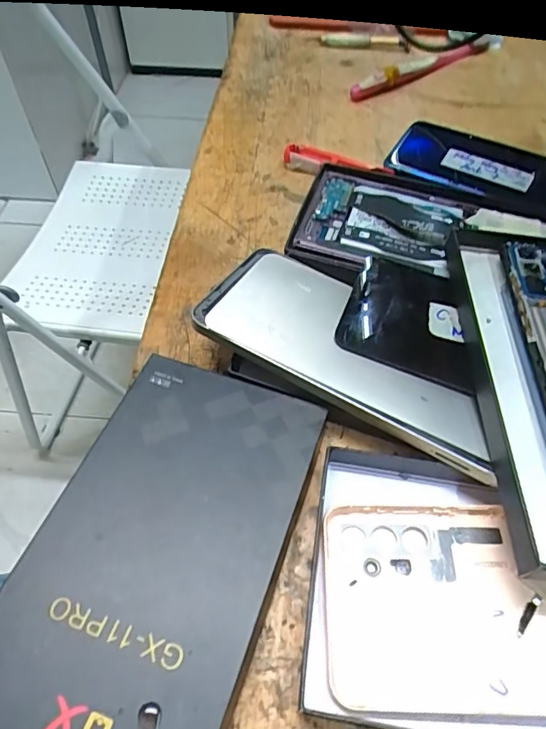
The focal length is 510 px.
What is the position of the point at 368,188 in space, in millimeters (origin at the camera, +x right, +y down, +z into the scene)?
(61, -113, 327)

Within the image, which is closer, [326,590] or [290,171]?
[326,590]

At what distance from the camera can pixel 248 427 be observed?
235 millimetres

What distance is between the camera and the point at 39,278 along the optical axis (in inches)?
27.36

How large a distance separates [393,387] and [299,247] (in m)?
0.111

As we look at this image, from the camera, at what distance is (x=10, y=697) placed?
0.560 ft

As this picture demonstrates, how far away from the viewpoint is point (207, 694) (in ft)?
0.567

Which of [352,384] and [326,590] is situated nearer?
[326,590]

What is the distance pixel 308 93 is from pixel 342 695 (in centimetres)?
40.6

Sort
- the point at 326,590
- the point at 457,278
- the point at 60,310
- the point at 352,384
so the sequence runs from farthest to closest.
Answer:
the point at 60,310 → the point at 457,278 → the point at 352,384 → the point at 326,590

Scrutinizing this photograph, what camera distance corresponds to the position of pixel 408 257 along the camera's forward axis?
0.966 feet

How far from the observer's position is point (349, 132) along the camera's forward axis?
1.281ft

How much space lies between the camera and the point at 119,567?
0.197 m

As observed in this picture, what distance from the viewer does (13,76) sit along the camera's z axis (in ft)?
3.796

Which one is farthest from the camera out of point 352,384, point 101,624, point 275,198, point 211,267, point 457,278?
point 275,198

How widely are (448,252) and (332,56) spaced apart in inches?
9.51

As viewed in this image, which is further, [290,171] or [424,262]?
[290,171]

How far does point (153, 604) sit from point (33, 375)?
3.309ft

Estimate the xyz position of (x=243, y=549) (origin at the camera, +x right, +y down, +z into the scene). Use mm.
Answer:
(-12, 73, 201)

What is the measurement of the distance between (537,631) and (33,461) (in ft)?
3.187

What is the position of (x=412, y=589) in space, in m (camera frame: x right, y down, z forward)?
(0.056, 0.091, 0.206)

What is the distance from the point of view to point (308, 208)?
321 mm

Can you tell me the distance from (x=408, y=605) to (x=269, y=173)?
28.8 centimetres
